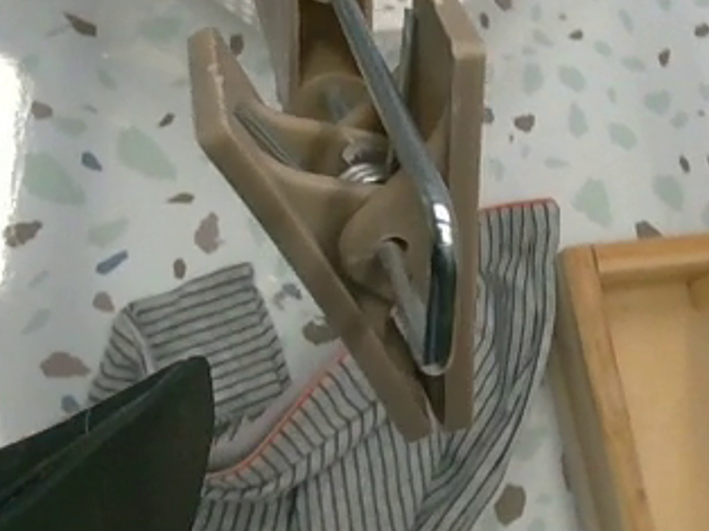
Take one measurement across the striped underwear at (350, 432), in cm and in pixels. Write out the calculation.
True span: about 19.3 cm
Opposite edges: (109, 342), (496, 487)
Span in the image = sqrt((496 - 109)^2 + (487 - 342)^2) = 413 px
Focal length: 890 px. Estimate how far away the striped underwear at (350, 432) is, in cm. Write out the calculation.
Depth = focal length * true span / span in the image = 890 * 19.3 / 413 = 41.6 cm
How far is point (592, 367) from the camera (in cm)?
43.6
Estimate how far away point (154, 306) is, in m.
0.426
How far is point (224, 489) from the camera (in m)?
0.375
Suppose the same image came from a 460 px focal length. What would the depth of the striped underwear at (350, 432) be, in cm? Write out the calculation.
Depth = focal length * true span / span in the image = 460 * 19.3 / 413 = 21.5 cm
